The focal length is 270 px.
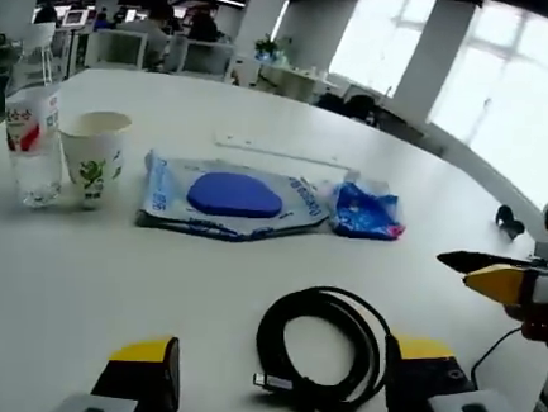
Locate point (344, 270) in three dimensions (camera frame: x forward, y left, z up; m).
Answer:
(0.277, -0.077, -0.069)

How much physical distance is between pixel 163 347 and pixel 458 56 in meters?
3.299

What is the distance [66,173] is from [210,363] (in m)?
0.273

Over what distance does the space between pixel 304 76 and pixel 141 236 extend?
133.27 inches

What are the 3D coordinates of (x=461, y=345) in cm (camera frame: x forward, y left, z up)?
(23.0, -22.6, -16.1)

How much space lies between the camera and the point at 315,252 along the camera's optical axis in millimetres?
286

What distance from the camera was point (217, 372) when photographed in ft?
0.485

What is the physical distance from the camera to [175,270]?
205 millimetres

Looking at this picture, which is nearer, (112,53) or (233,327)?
(233,327)

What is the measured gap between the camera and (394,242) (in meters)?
0.365

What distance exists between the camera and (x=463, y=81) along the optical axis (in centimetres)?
209.7

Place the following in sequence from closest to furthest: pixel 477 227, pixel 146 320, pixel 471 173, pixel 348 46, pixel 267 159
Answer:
1. pixel 146 320
2. pixel 267 159
3. pixel 477 227
4. pixel 471 173
5. pixel 348 46

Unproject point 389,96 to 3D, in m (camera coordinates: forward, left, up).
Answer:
(3.004, -1.458, 1.411)

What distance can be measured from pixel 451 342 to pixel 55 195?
0.461 meters

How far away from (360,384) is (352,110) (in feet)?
8.878

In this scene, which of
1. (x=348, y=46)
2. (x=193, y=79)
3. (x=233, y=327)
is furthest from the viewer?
(x=348, y=46)

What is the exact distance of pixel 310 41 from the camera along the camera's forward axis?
4.685m

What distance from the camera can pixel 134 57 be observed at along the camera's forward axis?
5.544 feet

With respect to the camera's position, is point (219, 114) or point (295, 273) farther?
point (219, 114)

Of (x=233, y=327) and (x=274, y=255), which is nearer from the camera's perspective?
(x=233, y=327)

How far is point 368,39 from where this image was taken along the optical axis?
3.363 metres

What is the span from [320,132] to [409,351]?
699 millimetres

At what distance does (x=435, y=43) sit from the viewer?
7.448 feet
